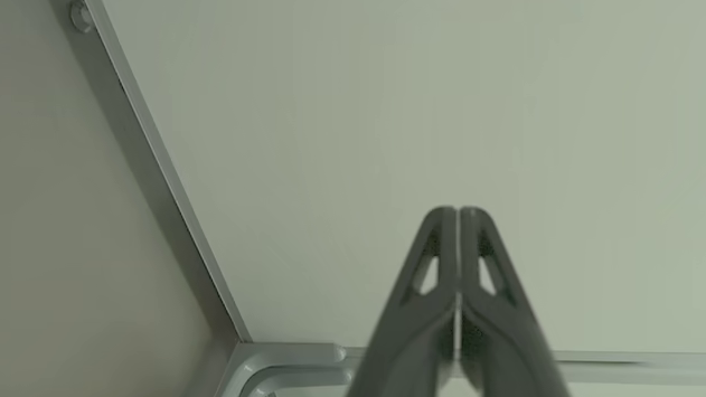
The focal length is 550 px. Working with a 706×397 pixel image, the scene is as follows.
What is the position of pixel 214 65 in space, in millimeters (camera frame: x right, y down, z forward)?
(-153, -152, 652)

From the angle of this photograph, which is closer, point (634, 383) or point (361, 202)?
point (361, 202)

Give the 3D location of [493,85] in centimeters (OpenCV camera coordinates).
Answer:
(15.6, -12.5, 58.5)

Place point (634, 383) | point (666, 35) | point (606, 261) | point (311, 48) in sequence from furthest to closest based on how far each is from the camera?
point (634, 383) → point (606, 261) → point (311, 48) → point (666, 35)

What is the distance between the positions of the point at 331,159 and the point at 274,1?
0.656 ft

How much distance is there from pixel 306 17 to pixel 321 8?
0.021m

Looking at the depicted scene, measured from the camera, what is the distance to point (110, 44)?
666 millimetres

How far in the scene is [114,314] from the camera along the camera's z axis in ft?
2.552

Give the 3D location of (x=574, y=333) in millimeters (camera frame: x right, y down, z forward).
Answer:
(343, 210, 807)

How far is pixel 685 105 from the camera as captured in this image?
0.540 meters

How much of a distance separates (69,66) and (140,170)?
0.176 meters

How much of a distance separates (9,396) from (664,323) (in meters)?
0.826

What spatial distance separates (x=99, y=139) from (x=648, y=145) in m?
0.677

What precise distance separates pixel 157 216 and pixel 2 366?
299 mm

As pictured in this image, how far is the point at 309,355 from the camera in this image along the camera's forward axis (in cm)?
95.1

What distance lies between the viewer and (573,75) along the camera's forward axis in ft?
1.818

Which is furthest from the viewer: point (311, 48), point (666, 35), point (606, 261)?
point (606, 261)

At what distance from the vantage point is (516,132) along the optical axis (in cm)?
61.3

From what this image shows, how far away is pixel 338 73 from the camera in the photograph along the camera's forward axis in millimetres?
622

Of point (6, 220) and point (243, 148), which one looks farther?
point (243, 148)

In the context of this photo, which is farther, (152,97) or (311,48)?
(152,97)

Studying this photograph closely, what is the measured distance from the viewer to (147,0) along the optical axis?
0.620 metres

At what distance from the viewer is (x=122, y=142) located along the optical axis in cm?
79.5
